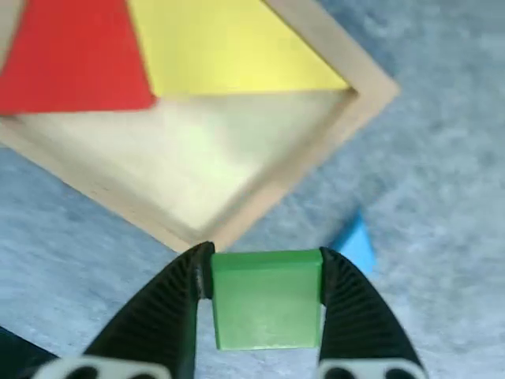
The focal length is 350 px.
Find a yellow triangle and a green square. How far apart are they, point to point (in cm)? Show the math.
Yellow triangle: pixel (203, 46), depth ≈ 11.9 cm
Green square: pixel (265, 302), depth ≈ 11.1 cm
Gap in the image plane ≈ 8.5 cm
Depth gap = 11.9 - 11.1 = 0.8 cm
Total distance = √(gap in the image plane² + depth gap²) = √(8.5² + 0.8²) = 8.5 cm
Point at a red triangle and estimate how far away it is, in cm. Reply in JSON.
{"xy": [74, 59], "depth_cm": 12.5}
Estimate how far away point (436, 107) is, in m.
0.13
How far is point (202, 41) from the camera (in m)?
0.12
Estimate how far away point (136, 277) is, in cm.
20.2
